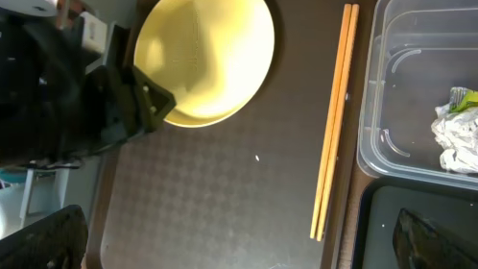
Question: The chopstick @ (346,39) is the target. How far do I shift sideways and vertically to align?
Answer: Right by 11.1 cm; up by 1.4 cm.

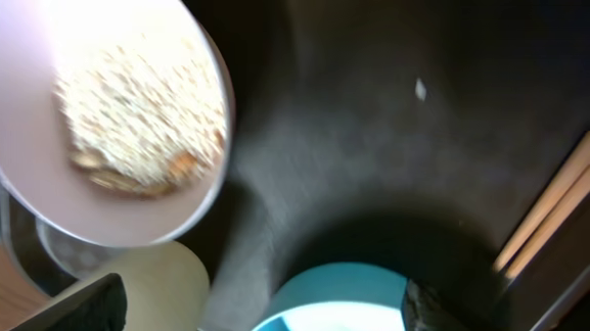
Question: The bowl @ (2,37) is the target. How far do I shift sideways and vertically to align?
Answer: Left by 10.8 cm; up by 6.9 cm.

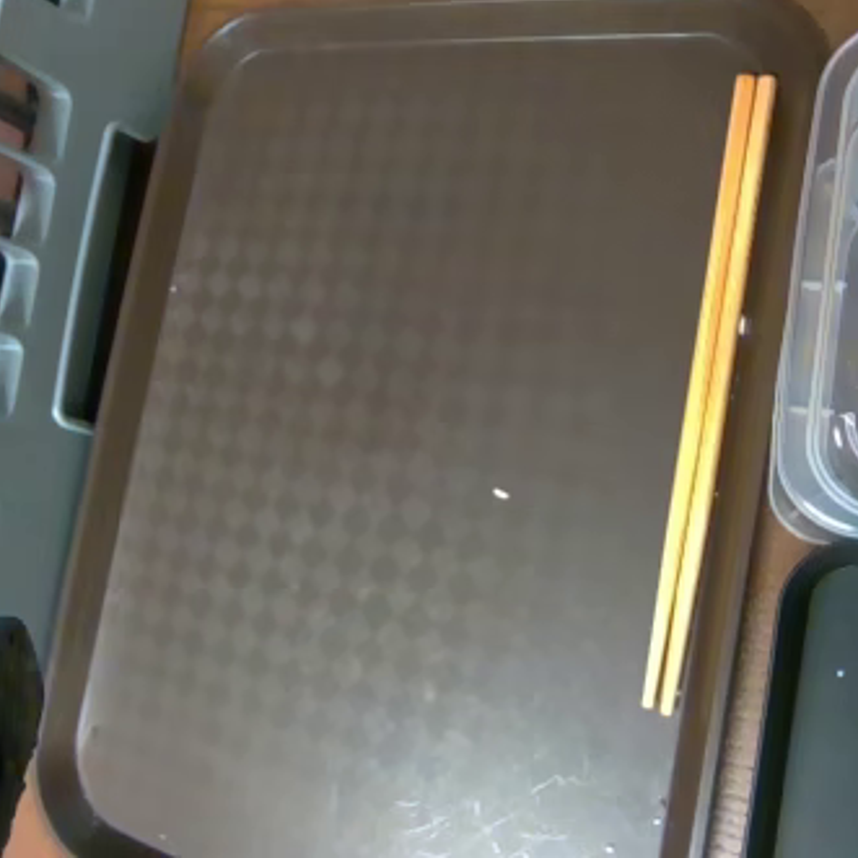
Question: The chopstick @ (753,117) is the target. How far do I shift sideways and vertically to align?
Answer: Right by 11.5 cm; up by 3.3 cm.

